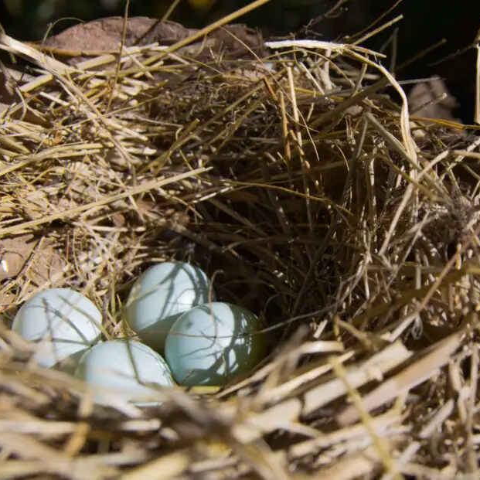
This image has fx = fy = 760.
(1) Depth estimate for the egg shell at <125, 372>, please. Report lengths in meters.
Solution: roughly 0.144 metres
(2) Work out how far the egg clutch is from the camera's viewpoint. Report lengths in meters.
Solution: roughly 0.166 metres
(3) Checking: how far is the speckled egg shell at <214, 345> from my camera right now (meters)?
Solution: roughly 0.154 metres
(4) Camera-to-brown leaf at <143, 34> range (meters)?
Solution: roughly 0.184 metres
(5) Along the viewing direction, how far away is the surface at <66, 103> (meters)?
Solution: roughly 0.173 metres
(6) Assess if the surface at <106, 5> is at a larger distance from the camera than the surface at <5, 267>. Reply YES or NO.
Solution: YES
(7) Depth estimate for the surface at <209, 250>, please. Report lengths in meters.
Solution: roughly 0.186 metres
